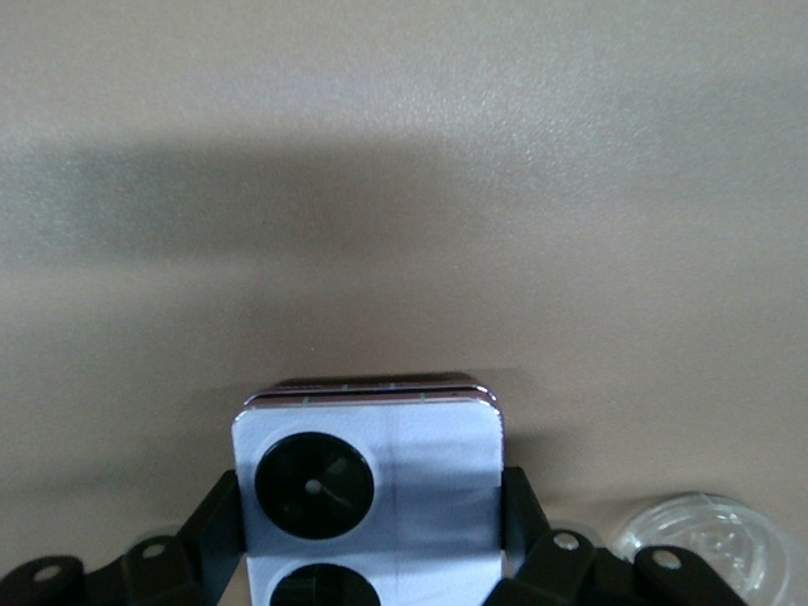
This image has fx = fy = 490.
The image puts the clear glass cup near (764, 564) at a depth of 157 mm.
